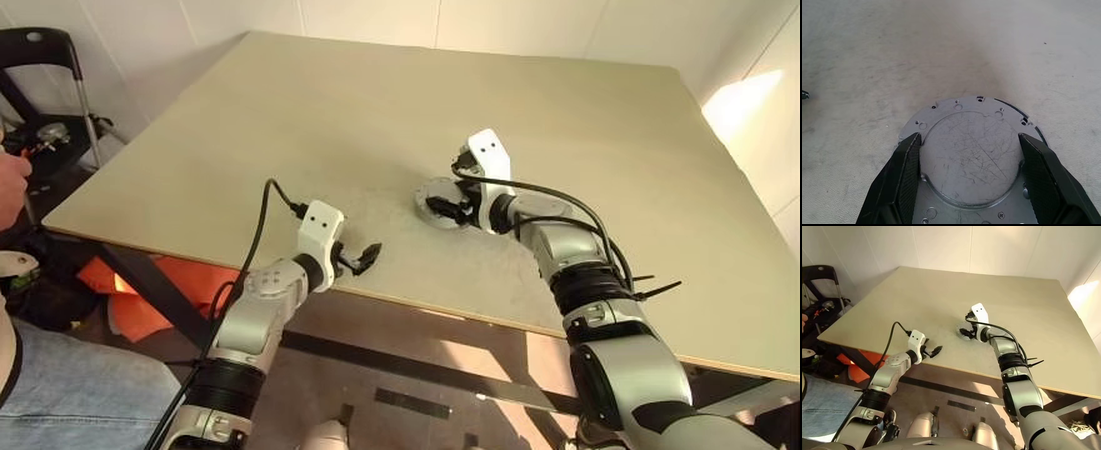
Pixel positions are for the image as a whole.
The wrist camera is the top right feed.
From the camera's viewpoint, the closer of the lid @ (967, 158) and pixel (1073, 116) is the lid @ (967, 158).
The image puts pixel (978, 73) at a depth of seven inches.
The estimated depth of pixel (989, 53) from the camera is eight inches.
The image puts pixel (930, 47) at a depth of nine inches.
In this image, the depth of pixel (1007, 146) is roughly four inches.
The image puts pixel (857, 137) at a depth of six inches.
The distance of pixel (857, 137) from the lid @ (967, 158) is about four inches.
